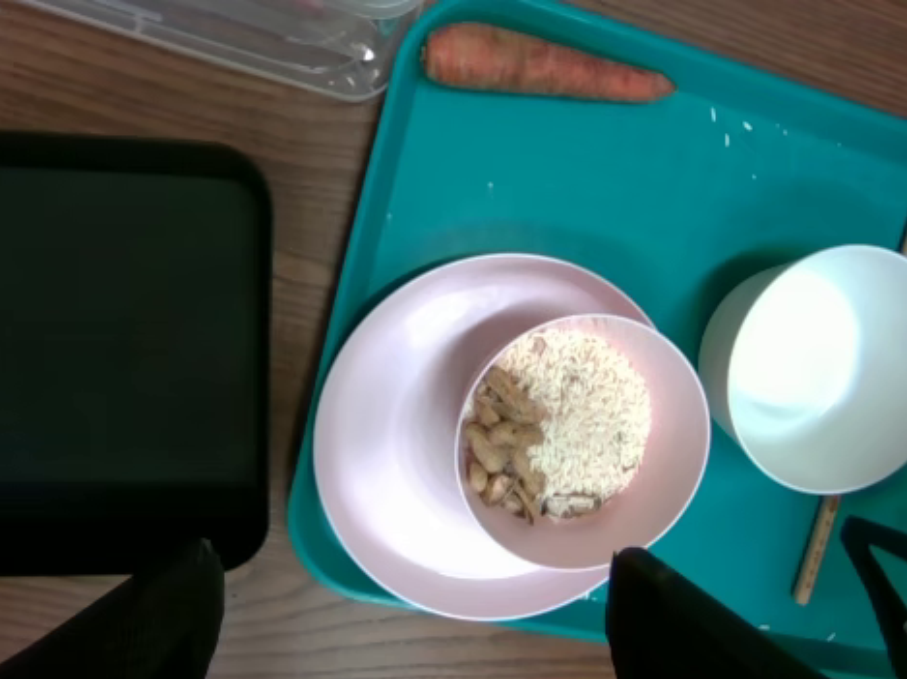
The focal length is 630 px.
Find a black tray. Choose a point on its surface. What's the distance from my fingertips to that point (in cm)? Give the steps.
Where the fingertips would meet: at (411, 573), depth ≈ 9.5 cm
Black tray: at (10, 349), depth ≈ 29.1 cm
Ahead = object depth − fingertip depth = 29.1 − 9.5 = 19.6 cm
Right of the fingertips ≈ -18.9 cm
Down from the fingertips ≈ -3.4 cm
Distance = √(ahead² + right² + down²) = √(19.6² + (-18.9)² + (-3.4)²) = 27.4 cm
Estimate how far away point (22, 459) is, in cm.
29.9
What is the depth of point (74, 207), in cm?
28.5
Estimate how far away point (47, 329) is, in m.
0.292
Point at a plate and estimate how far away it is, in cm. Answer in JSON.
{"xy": [399, 445], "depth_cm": 31.3}
